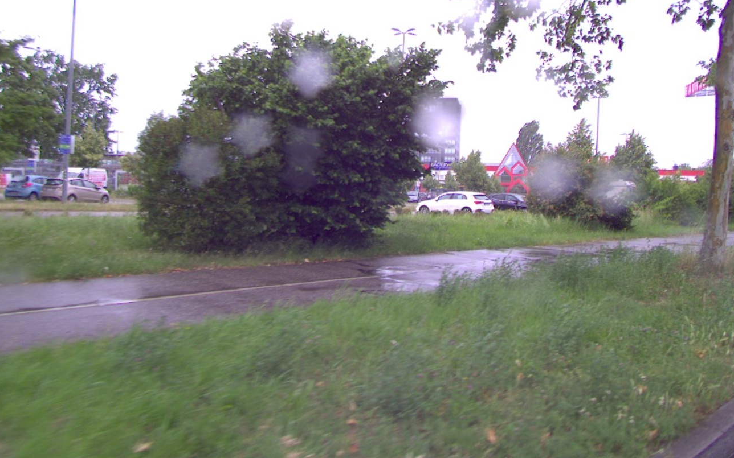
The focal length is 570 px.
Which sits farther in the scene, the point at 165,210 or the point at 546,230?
the point at 546,230

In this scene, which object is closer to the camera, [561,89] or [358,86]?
[358,86]

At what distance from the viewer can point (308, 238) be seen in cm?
1368

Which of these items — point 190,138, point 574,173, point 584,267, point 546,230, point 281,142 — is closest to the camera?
point 584,267

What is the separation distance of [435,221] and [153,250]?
11467 mm

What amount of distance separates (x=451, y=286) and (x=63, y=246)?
24.9 ft

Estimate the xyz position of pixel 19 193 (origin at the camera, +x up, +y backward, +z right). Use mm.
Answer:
(1792, -29309, -18290)

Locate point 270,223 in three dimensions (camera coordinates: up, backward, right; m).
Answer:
(0.11, -11.31, -1.93)

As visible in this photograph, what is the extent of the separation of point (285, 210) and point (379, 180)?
2150 millimetres

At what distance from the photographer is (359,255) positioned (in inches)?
477

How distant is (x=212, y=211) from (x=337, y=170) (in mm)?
2699

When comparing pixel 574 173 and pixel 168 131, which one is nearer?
pixel 168 131

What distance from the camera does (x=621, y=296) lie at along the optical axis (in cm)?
687

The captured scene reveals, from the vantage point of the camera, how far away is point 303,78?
1121cm

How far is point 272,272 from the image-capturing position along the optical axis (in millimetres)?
9405

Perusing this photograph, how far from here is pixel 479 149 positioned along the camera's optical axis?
56.2 metres

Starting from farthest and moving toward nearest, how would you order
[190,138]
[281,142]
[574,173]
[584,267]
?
1. [574,173]
2. [281,142]
3. [190,138]
4. [584,267]

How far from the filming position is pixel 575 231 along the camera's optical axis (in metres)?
20.3

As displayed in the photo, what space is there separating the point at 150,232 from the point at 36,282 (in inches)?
152

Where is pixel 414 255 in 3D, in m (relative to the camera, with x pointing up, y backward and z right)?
(-0.55, -12.64, 1.05)

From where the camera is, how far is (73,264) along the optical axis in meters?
8.31

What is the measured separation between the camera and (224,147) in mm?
10619

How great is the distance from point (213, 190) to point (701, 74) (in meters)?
18.4
